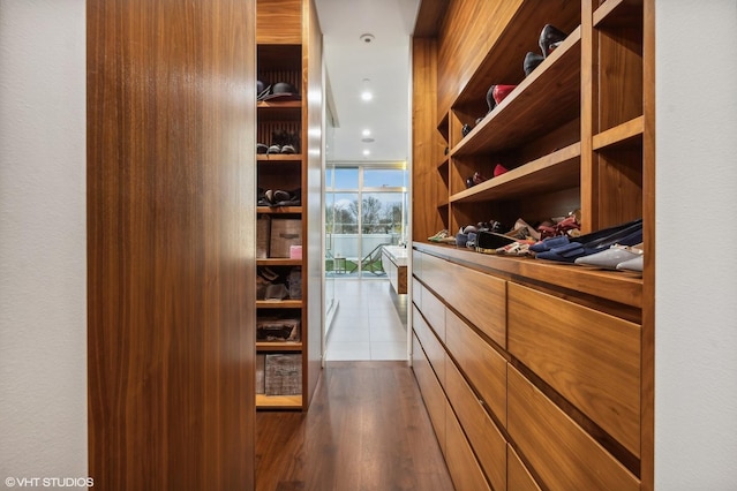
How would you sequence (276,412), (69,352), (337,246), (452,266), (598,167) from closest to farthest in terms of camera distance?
1. (69,352)
2. (598,167)
3. (452,266)
4. (276,412)
5. (337,246)

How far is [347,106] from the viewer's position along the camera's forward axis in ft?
14.0

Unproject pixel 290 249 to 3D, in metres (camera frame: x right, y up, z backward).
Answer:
(-0.53, -0.03, -2.17)

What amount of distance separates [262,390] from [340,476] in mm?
898

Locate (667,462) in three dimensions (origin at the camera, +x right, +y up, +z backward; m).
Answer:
(0.42, -0.30, -0.45)

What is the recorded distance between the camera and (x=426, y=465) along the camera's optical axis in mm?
1546

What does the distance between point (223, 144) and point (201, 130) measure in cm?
13

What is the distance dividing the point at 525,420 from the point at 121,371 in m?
0.86

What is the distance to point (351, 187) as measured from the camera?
7900 mm

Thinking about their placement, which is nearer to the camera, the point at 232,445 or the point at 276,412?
the point at 232,445

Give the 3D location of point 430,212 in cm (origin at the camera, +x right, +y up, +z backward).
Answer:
(53, 28, -274)

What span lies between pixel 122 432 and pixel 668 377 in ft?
2.66

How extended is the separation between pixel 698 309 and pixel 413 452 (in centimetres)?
156

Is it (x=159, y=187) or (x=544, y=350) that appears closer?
(x=159, y=187)

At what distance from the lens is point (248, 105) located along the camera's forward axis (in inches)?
42.7

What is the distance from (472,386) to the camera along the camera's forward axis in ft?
3.83

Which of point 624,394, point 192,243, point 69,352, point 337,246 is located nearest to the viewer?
point 69,352

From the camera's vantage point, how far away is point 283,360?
212 centimetres

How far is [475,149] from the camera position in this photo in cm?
214

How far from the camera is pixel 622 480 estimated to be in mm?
513

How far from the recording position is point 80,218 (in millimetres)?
420

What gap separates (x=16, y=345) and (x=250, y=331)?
785mm

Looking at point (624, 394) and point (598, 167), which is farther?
point (598, 167)
